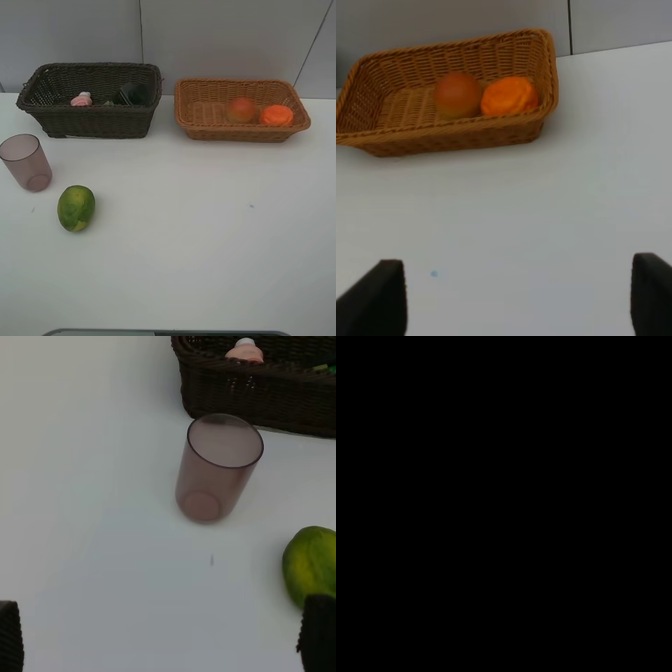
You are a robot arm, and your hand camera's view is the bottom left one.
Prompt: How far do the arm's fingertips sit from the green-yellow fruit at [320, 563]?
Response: 276 mm

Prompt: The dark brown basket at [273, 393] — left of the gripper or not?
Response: no

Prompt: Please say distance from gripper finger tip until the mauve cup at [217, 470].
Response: 246 mm

